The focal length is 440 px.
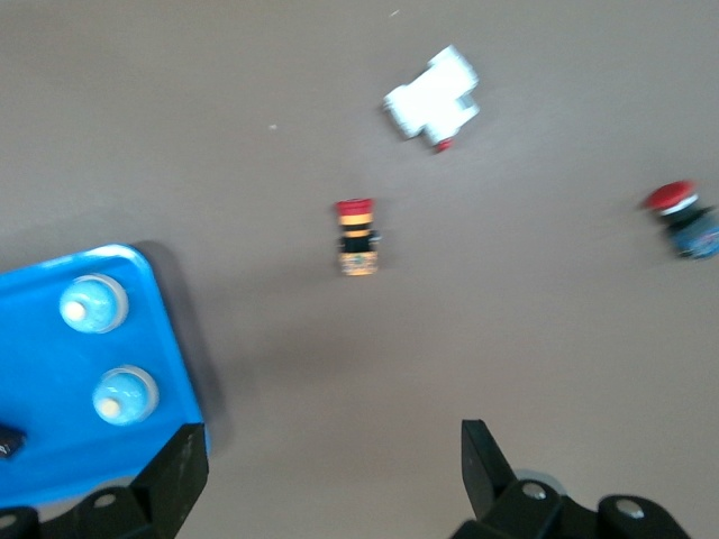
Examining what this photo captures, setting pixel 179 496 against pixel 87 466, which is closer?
pixel 179 496

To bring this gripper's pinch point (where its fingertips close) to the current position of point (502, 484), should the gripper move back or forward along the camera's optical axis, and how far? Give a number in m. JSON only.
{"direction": "back", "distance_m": 0.052}

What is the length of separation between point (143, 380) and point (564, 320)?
471 millimetres

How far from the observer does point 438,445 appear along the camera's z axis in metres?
0.502

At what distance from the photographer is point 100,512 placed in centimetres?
9.9

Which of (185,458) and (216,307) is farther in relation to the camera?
(216,307)

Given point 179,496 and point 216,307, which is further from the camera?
point 216,307

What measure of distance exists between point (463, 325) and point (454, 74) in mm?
256

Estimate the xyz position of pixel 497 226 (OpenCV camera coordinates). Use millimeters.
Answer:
(143, -48, 461)

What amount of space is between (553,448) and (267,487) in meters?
0.339

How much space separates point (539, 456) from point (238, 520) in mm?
369

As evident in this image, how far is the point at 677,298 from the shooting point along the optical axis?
46.4 cm

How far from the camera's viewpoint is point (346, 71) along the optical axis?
443 mm

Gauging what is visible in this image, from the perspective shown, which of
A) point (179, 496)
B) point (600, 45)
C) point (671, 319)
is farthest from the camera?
point (671, 319)

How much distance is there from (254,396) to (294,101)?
330 millimetres

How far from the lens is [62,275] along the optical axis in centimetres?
47.4

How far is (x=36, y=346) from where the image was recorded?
0.501m

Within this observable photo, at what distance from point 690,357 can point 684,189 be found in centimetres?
19.0

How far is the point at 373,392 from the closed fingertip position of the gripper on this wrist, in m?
0.341

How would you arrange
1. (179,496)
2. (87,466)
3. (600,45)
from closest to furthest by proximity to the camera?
(179,496)
(600,45)
(87,466)

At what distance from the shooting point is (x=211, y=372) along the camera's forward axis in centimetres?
49.9

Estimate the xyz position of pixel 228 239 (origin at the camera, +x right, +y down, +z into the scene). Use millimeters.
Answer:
(-146, -34, 475)

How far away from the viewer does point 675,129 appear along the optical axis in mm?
438

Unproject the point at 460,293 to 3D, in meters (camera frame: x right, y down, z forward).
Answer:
(0.107, 0.024, 0.474)

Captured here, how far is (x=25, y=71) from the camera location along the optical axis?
17.93 inches

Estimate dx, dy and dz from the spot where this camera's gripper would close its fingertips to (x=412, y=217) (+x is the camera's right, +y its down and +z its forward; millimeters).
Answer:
(65, -117, 300)

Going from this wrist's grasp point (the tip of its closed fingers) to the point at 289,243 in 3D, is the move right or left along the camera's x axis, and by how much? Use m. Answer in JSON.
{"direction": "left", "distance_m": 0.068}
